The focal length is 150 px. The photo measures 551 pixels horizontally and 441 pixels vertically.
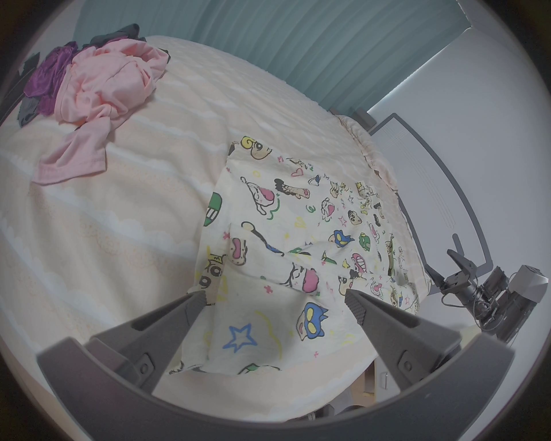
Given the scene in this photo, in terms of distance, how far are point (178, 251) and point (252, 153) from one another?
0.472 feet

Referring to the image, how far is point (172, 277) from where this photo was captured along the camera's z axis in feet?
0.326

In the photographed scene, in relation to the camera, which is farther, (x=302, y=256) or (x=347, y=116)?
(x=347, y=116)

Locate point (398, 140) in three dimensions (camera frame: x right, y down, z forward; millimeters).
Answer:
(1085, -700, 959)

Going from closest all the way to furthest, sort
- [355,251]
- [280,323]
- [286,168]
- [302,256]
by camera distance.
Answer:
[280,323] < [302,256] < [286,168] < [355,251]

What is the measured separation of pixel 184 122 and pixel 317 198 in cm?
25.2

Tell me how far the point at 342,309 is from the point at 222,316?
0.156 m

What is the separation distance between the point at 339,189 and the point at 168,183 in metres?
0.328

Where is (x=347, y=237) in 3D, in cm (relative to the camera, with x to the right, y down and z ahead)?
(13.7, 3.2, 25.8)

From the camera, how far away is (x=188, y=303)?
7.1 cm

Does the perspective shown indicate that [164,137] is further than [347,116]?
No

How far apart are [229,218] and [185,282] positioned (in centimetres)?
6.8

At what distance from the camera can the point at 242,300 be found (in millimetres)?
94

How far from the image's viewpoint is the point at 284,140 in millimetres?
304

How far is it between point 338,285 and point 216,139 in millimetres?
260

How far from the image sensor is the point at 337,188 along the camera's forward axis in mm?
321

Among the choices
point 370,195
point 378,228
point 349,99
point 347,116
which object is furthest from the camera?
point 349,99

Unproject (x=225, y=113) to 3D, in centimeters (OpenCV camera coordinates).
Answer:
(-9.2, -20.3, 23.9)

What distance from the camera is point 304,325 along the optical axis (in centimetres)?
11.9

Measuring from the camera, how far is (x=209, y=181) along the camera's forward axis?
158mm

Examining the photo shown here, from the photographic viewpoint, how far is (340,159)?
1.457 feet

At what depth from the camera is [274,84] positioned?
59.5 cm

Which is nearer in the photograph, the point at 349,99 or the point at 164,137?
the point at 164,137
